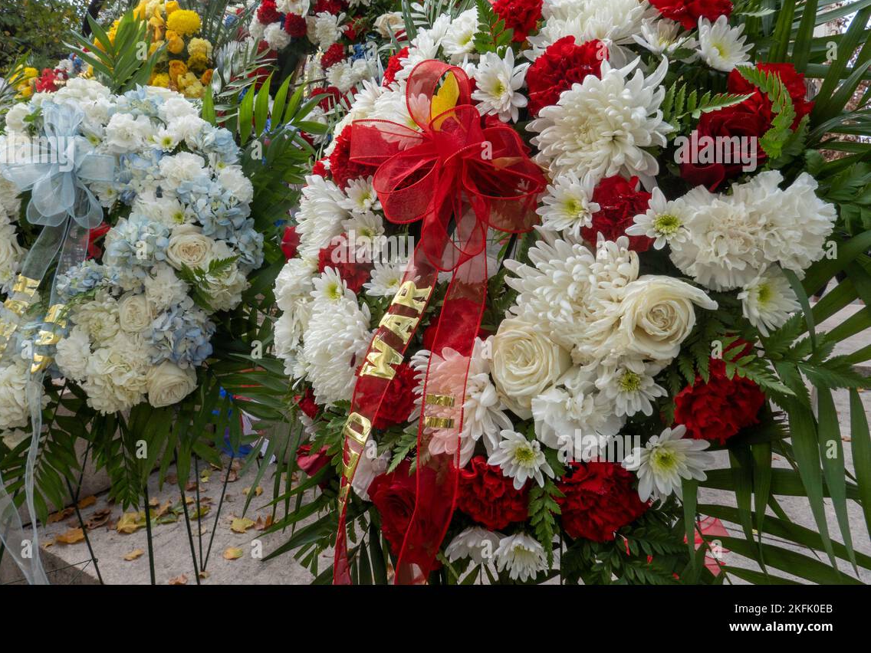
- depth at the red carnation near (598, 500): 29.9 in
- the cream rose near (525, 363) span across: 3.4 in
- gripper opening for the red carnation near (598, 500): 2.7 in
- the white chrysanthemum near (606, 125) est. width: 4.7 in
